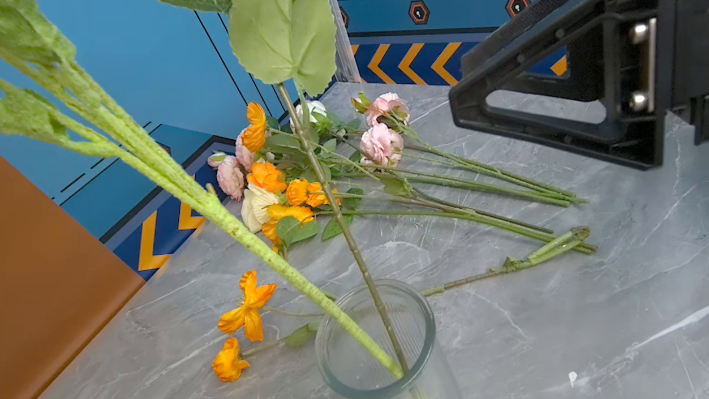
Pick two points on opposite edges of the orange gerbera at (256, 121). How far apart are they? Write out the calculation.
Real size ~ 5.6 cm
Edge pixels: (250, 150), (260, 106)
Apparent size = sqrt((260 - 250)**2 + (150 - 106)**2) = 45 px
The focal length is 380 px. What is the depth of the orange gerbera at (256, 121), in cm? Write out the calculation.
Distance from the camera = focal length * real size / apparent size = 380 * 5.6 / 45 = 47.3 cm
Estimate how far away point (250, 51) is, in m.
0.191
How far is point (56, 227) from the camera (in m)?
0.500
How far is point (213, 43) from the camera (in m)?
0.646
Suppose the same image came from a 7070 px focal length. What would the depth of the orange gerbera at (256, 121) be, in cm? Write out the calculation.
Distance from the camera = focal length * real size / apparent size = 7070 * 5.6 / 45 = 879.8 cm
